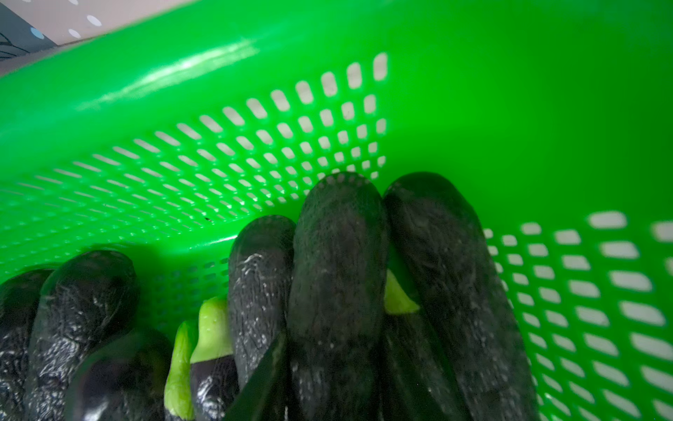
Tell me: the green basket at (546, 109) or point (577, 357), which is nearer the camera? The green basket at (546, 109).
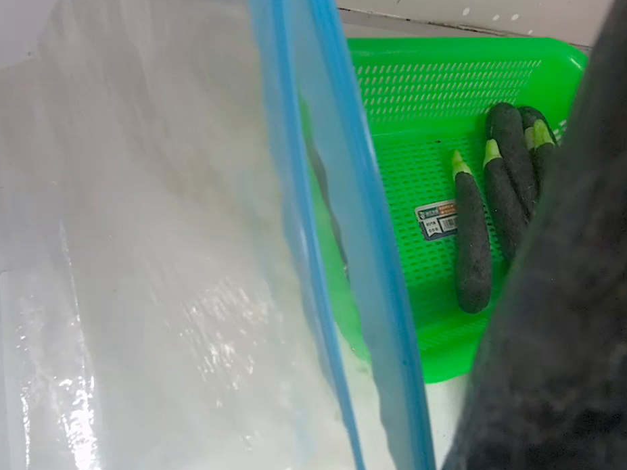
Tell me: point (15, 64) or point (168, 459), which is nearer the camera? Point (168, 459).
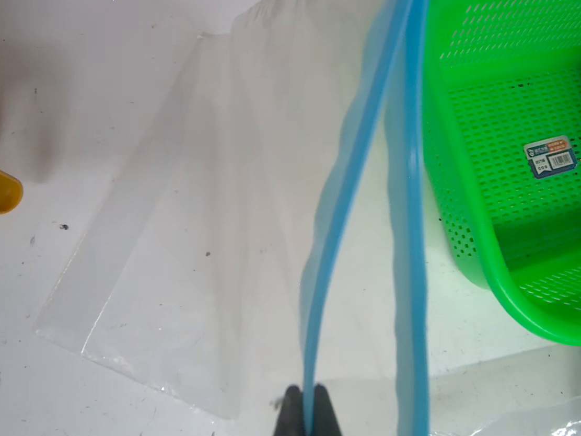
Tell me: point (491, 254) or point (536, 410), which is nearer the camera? Point (491, 254).
